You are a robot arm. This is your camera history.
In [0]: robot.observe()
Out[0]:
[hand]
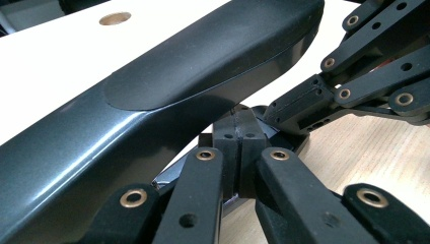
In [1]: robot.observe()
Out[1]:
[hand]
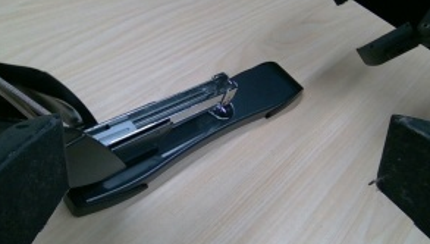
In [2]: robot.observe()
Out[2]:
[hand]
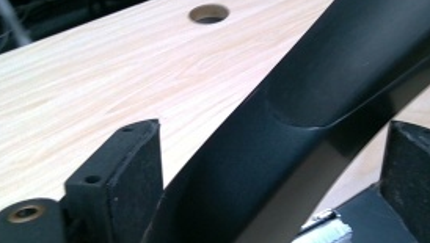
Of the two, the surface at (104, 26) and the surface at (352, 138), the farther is the surface at (104, 26).
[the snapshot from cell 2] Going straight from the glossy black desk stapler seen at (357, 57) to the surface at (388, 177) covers 0.042 m.
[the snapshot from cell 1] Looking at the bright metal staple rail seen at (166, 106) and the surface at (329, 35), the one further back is the surface at (329, 35).
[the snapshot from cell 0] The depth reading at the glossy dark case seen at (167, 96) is 0.080 m.
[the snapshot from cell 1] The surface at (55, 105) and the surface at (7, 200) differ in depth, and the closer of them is the surface at (7, 200).
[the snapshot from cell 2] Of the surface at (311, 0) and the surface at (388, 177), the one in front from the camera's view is the surface at (388, 177).
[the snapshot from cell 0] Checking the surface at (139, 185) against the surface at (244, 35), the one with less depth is the surface at (139, 185).
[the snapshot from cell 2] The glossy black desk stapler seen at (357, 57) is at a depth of 0.088 m.
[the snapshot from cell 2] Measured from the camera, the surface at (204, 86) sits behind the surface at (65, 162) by 0.050 m.
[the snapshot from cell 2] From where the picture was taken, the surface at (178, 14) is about 0.435 m away.
